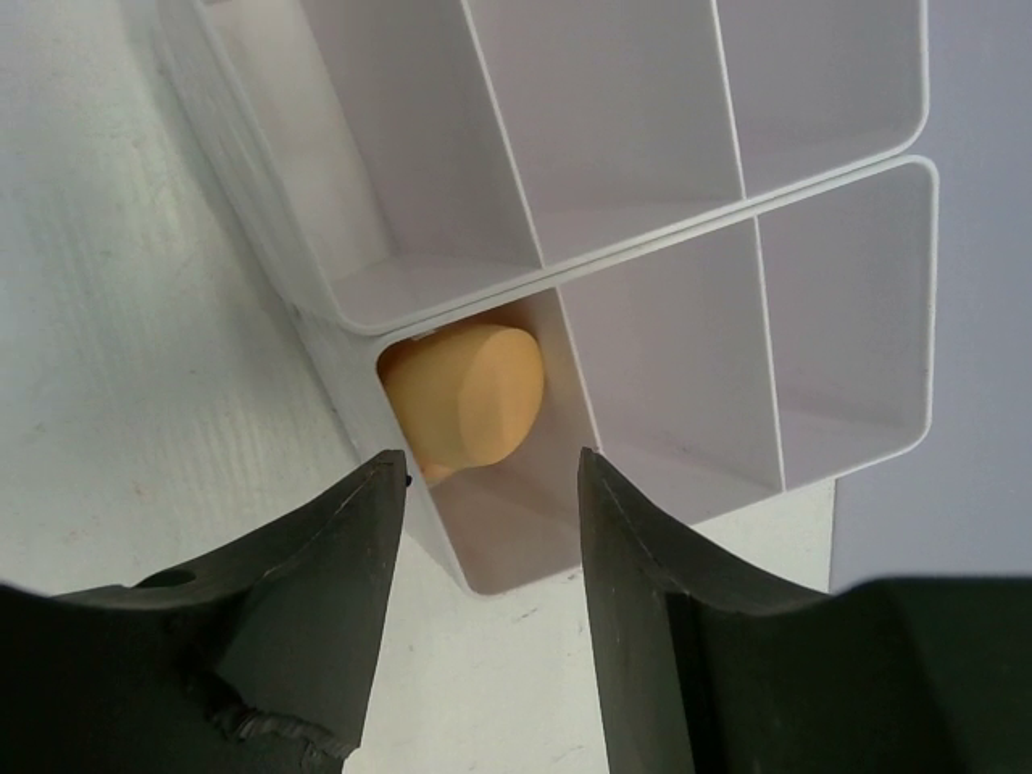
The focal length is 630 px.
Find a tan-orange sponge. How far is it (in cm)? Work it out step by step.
Location: (470, 395)
Edges: (396, 421), (544, 370)
Span in the image = √((544 − 396)² + (421 − 370)²) = 157 px
True span ≈ 4.4 cm
Distance from the camera = focal length × true span / span in the image = 630 × 4.4 / 157 = 17.7 cm
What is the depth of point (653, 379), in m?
0.228
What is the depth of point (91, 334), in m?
0.186
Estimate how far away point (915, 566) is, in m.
0.422
